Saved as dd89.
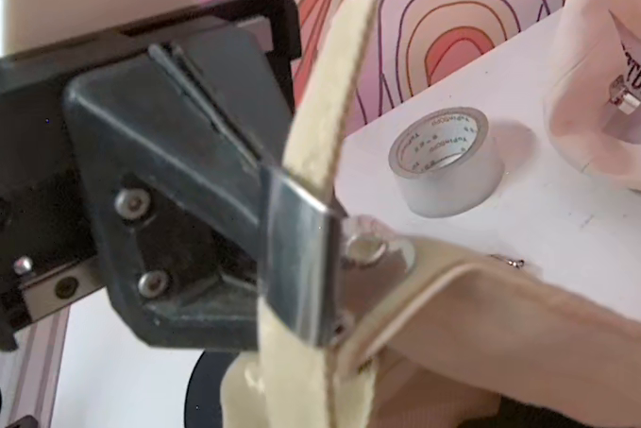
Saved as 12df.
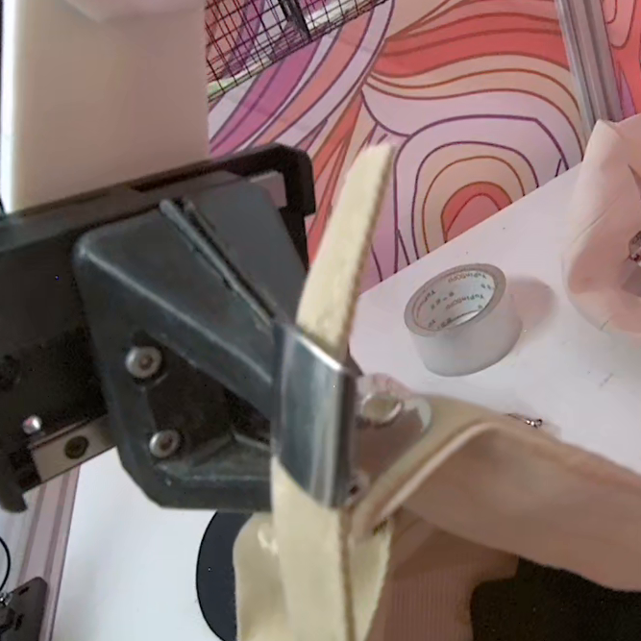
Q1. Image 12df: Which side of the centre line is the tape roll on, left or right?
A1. Right.

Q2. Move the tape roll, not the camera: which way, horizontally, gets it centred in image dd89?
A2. Left.

